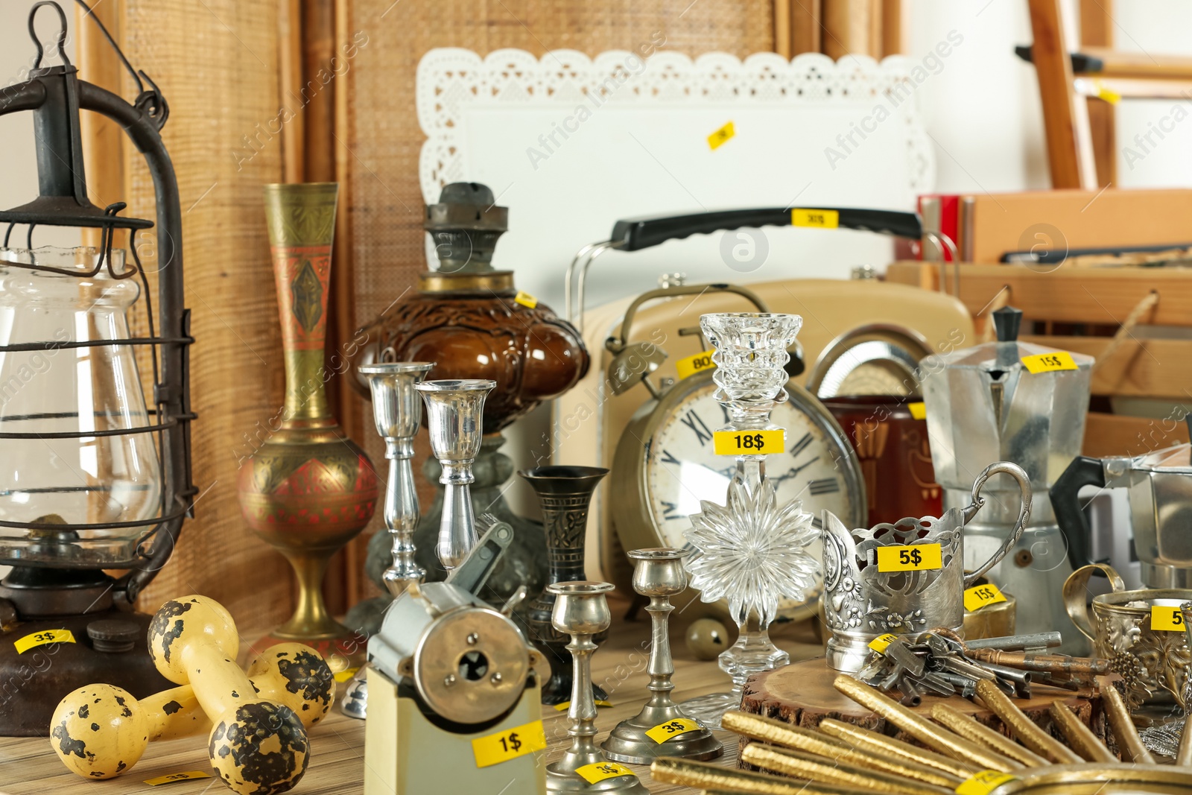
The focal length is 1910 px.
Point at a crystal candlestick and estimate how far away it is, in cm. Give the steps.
Pixel: (751, 509)
Edges: (719, 723), (751, 312)
Size in pixels = √((751 − 719)² + (723 − 312)²) = 412 px
True size ≈ 23.8 cm
Distance from the camera = focal length × true size / size in pixels = 1910 × 23.8 / 412 = 110.3 cm
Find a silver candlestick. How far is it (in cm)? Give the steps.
Pixel: (398, 454)
Edges: (396, 363), (403, 590)
Size in pixels = √((403 − 396)² + (590 − 363)²) = 227 px
True size ≈ 11.9 cm
Distance from the camera = focal length × true size / size in pixels = 1910 × 11.9 / 227 = 100.1 cm
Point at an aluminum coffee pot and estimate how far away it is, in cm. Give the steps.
Pixel: (1019, 433)
Edges: (993, 314), (1036, 631)
Size in pixels = √((1036 − 993)² + (631 − 314)²) = 320 px
True size ≈ 20.2 cm
Distance from the camera = focal length × true size / size in pixels = 1910 × 20.2 / 320 = 120.6 cm
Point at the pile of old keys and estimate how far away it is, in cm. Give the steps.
Pixel: (973, 664)
Edges: (858, 671), (1108, 664)
Size in pixels = √((1108 − 858)² + (671 − 664)²) = 250 px
True size ≈ 13.2 cm
Distance from the camera = focal length × true size / size in pixels = 1910 × 13.2 / 250 = 100.8 cm
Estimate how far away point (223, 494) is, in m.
1.321
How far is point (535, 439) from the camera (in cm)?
138.0
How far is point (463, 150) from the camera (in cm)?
137.0
